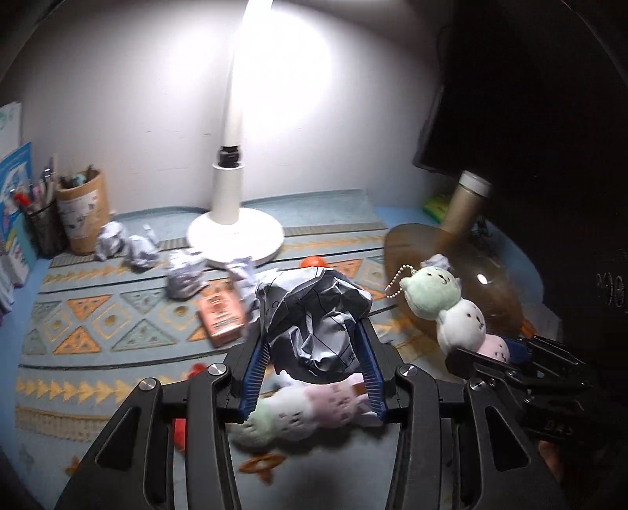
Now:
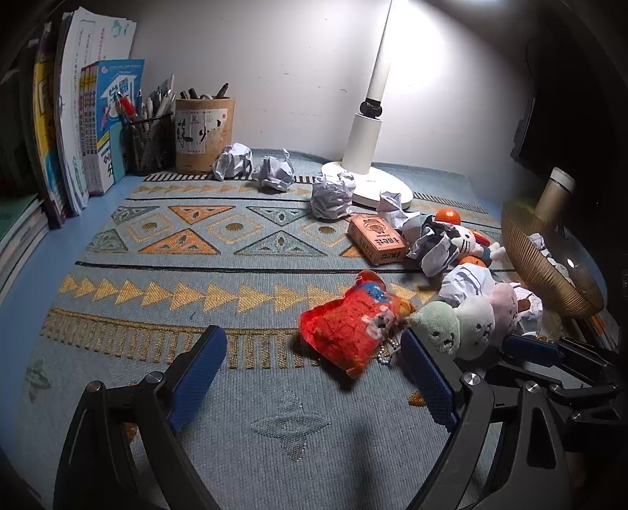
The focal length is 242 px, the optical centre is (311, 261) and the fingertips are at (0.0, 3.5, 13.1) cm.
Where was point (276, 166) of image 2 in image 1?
[138, 248]
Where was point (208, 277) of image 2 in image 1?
[97, 374]
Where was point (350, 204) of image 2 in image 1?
[206, 274]
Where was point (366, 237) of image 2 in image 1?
[206, 321]
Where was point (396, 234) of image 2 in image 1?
[239, 308]
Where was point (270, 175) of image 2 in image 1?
[135, 257]
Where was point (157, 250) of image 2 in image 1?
[63, 350]
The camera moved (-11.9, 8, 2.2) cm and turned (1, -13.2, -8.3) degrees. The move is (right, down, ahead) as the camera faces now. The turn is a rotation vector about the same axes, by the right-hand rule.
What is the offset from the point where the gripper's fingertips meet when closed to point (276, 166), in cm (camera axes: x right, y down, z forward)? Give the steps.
In image 1: (138, 248)
Lens distortion: large, but it has little effect on this depth
With the camera's turn undone = (138, 248) rotated by (-1, 13.2, 8.3) degrees = (214, 235)
Parallax in y = 235 - 166 = 69 px
Pixels from centre = 235 - 261 = -26 px
Depth = (focal length * move down - pixels from centre * move ahead) / parallax = (242 * 8 - (-26) * 2.2) / 69 = (1936 - (-57.2)) / 69 = 1993.2 / 69 = 28.9 cm
Right of the camera ≈ -4.4 cm
Down from the camera ≈ -12.3 cm
From the fingertips = (right, down, depth) - fingertips = (-4.4, -12.3, 28.9) - (0.0, 3.5, 13.1) = (-4.4, -15.8, 15.8) cm
Would the fingertips close on that exact spot? no
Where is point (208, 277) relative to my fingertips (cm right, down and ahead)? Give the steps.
In image 1: (97, 374)
Lens distortion: too large to triangulate
Depth ≈ 18.5 cm
Right of the camera ≈ -8.4 cm
Down from the camera ≈ 1.3 cm
From the fingertips = (right, down, depth) - fingertips = (-8.4, 1.3, 18.5) - (0.0, 3.5, 13.1) = (-8.4, -2.2, 5.4) cm
Would the fingertips close on that exact spot? no
